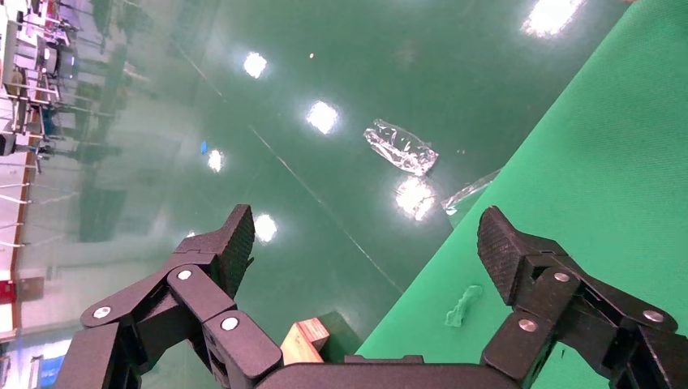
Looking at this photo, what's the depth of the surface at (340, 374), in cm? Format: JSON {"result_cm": 7.0}
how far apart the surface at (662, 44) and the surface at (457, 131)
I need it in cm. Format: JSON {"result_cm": 13.0}
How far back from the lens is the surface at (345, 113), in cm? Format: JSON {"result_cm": 38.5}
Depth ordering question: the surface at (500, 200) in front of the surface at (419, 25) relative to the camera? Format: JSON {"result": true}
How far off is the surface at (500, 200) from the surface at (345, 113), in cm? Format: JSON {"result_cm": 19.6}
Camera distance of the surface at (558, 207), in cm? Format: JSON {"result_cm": 22.8}
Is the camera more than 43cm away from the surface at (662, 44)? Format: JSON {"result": false}
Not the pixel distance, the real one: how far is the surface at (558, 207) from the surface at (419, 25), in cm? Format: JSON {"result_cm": 20.3}
